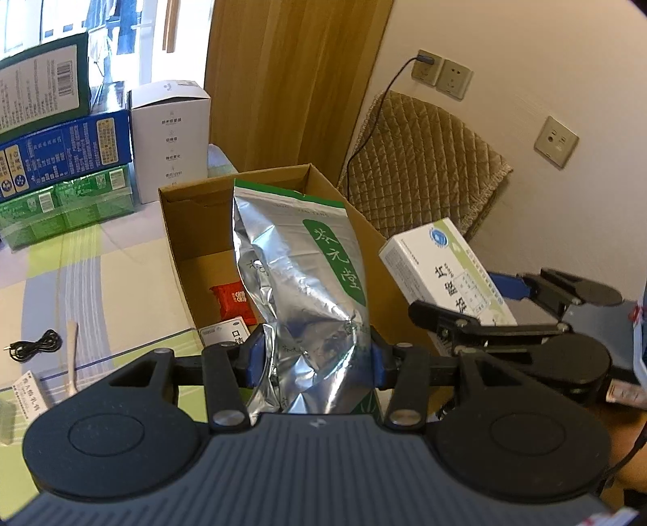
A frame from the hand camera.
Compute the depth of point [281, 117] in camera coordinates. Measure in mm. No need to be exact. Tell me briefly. Along the camera's viewing axis, point [281, 117] is 731 millimetres out.
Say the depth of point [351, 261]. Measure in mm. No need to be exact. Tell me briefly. The distance between the lens and point [351, 261] is 154 millimetres.
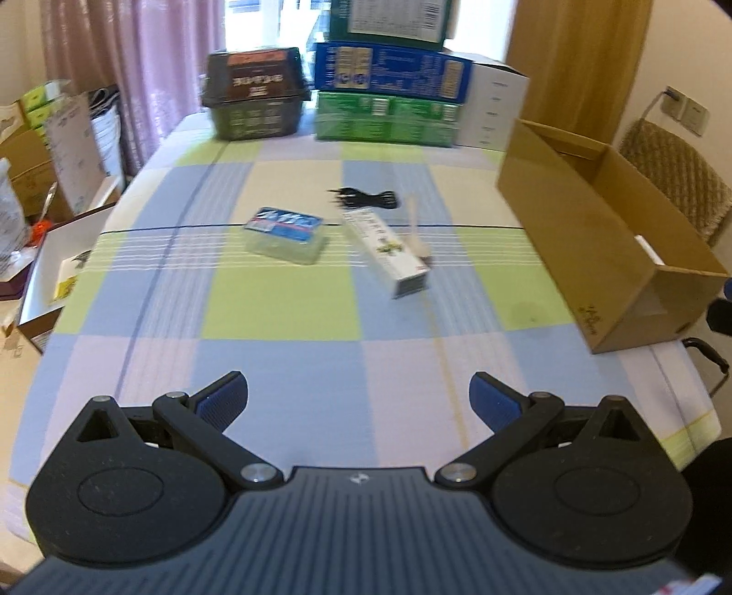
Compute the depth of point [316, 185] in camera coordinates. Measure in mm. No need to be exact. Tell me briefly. Along the camera's viewing axis, point [316, 185] is 476 millimetres out.
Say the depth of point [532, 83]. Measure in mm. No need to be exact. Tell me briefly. The distance between the lens and point [532, 83] is 687 millimetres.
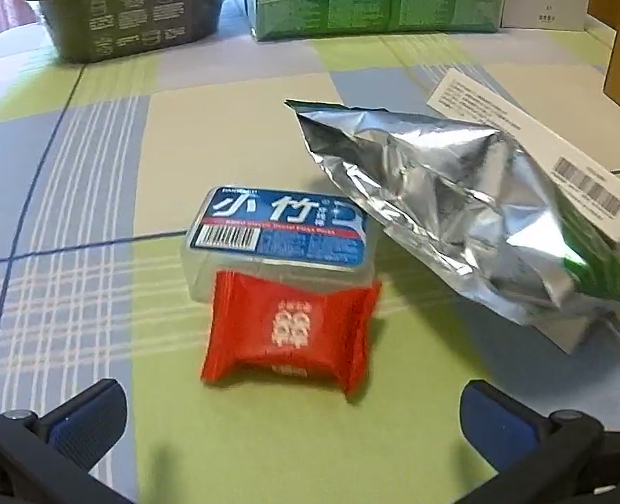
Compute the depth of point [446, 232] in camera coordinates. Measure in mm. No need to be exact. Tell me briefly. Along the camera's viewing axis, point [446, 232] is 200 millimetres out.
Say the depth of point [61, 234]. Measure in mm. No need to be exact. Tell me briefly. The distance between the lens and point [61, 234] is 266 millimetres.
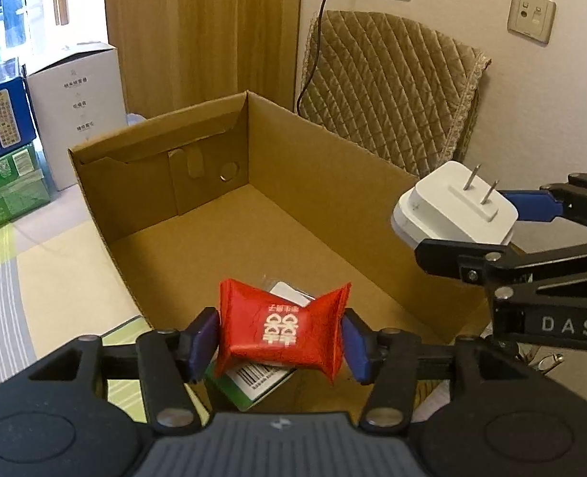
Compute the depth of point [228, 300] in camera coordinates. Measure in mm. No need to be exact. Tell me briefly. Along the camera's viewing axis, point [228, 300] is 145 millimetres out.
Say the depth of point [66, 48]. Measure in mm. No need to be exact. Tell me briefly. The distance between the lens and point [66, 48] is 391 millimetres.
